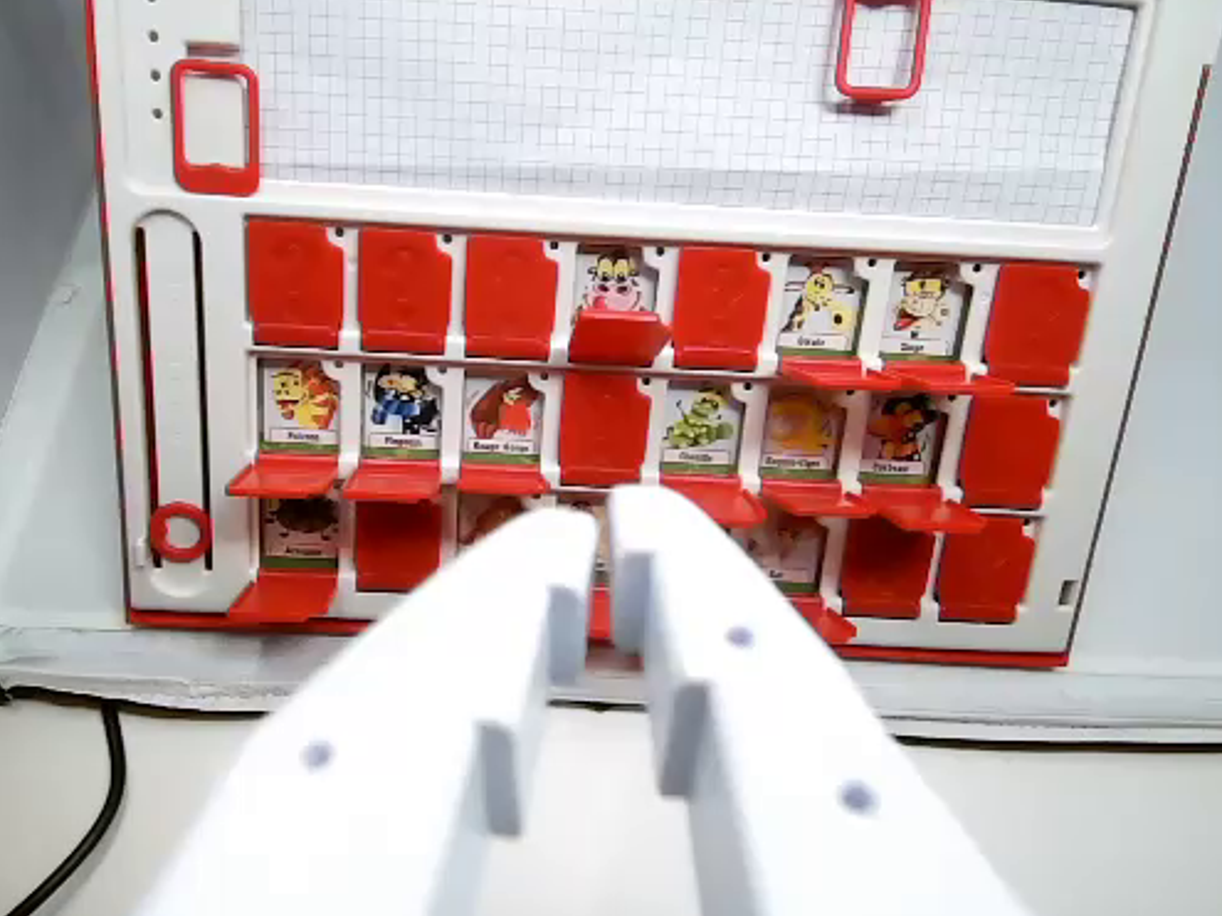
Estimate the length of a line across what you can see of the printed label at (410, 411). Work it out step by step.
Real size ≈ 2.4 cm
Endpoints: (366, 409), (440, 413)
Size in pixels = √((440 − 366)² + (413 − 409)²) = 74 px
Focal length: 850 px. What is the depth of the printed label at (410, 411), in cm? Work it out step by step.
Depth = focal length × real size / size in pixels = 850 × 2.4 / 74 = 27.6 cm
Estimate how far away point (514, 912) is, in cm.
26.0
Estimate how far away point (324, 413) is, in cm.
27.4
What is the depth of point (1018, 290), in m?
0.261
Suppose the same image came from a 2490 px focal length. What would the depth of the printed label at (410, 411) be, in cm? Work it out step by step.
Depth = focal length × real size / size in pixels = 2490 × 2.4 / 74 = 80.8 cm
